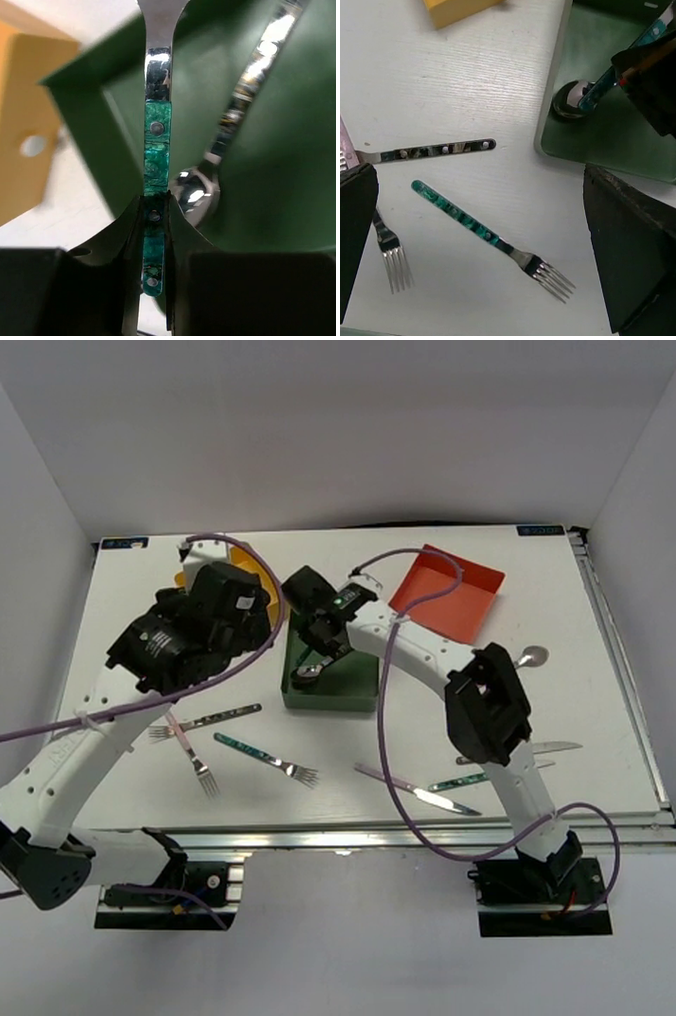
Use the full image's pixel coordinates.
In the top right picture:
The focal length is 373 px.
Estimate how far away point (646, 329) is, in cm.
8.8
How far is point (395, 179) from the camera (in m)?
0.43
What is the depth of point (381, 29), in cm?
43.8
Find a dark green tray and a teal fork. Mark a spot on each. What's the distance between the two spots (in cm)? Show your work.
Dark green tray: pixel (612, 142), depth: about 43.6 cm
Teal fork: pixel (471, 222), depth: about 41.8 cm
Difference across the image: about 18.9 cm
Depth difference = 43.6 - 41.8 = 1.8 cm
Distance = sqrt(difference across the image^2 + depth difference^2) = sqrt(18.9^2 + 1.8^2) = 19.0 cm
